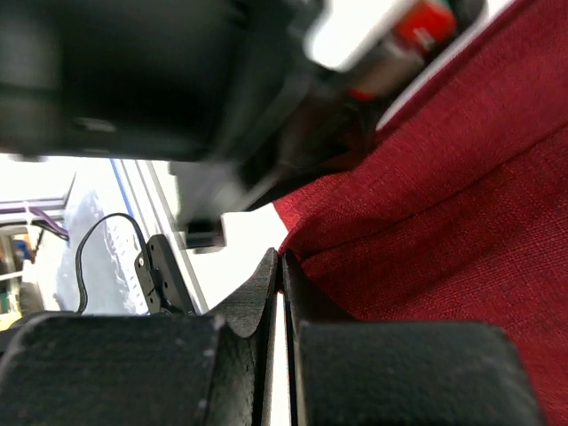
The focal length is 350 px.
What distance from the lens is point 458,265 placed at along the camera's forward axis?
138 millimetres

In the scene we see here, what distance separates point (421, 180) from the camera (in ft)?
0.46

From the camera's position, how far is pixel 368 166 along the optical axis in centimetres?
15.1

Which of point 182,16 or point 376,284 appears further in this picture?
point 376,284

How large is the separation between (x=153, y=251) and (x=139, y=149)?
286mm

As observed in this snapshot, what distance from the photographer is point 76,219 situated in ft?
1.68

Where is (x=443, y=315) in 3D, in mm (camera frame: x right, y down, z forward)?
(64, 42, 140)

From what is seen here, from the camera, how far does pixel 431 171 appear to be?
139 millimetres

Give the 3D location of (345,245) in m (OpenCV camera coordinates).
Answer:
(0.029, 0.016, 0.167)

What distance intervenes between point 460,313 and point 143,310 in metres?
0.34

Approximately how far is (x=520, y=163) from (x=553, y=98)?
0.02 meters

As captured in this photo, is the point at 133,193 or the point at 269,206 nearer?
the point at 269,206

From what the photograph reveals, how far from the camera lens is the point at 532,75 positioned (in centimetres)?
11.8

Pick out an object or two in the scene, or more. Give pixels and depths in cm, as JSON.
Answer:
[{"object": "napkin", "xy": [461, 214], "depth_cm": 13.8}]

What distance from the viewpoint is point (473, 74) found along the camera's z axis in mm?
129

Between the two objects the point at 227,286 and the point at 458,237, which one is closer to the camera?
the point at 458,237

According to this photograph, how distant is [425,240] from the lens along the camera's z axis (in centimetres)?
14.6
